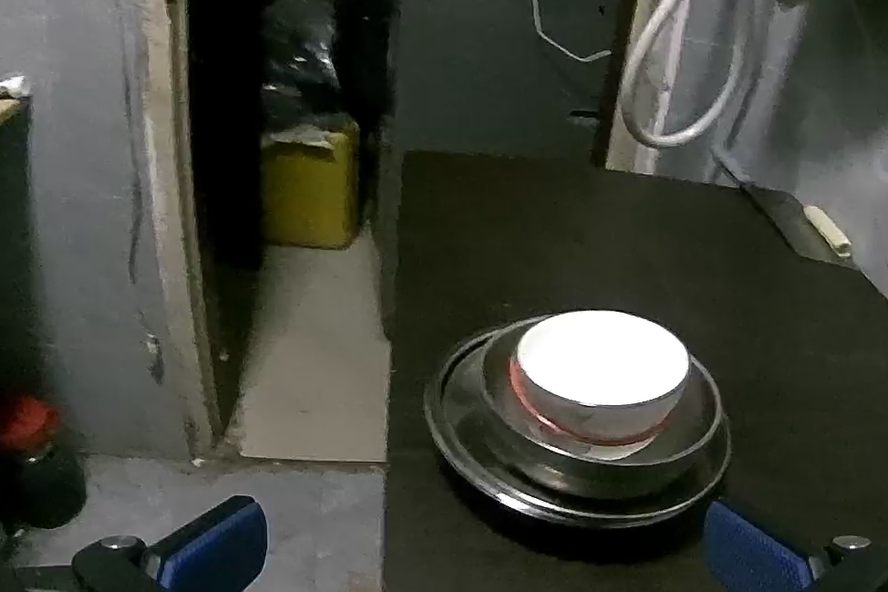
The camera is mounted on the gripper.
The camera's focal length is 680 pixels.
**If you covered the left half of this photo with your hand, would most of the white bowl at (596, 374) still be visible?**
Yes

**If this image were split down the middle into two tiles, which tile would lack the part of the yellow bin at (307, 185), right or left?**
Right

